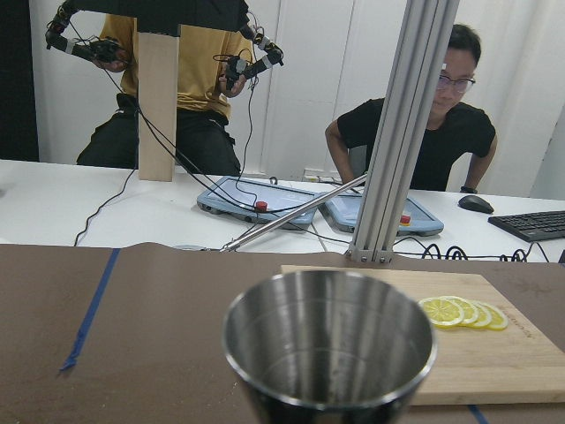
Q1. what is distance of the spot at pixel (342, 221) to the camera
(A) 22.2 inches (B) 40.5 inches
A1. (B)

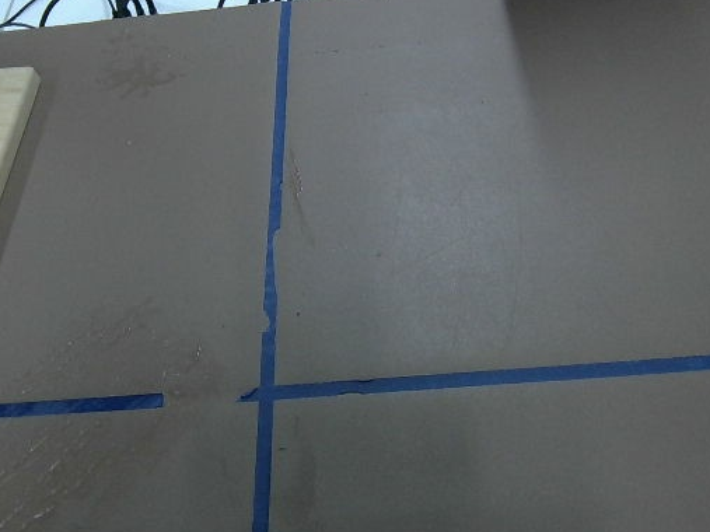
Q2. what is distance of the spot at pixel (235, 193) to the camera
(A) 20.6 inches (B) 32.0 inches
A2. (A)

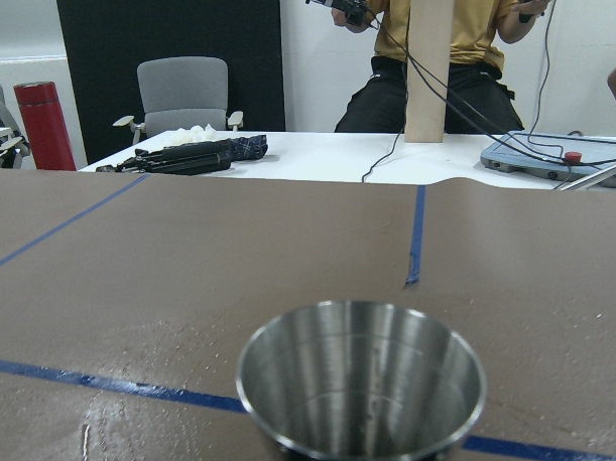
Q3. what is distance of the spot at pixel (443, 321) to the camera
(A) 13.8 inches (B) 9.5 inches
A3. (A)

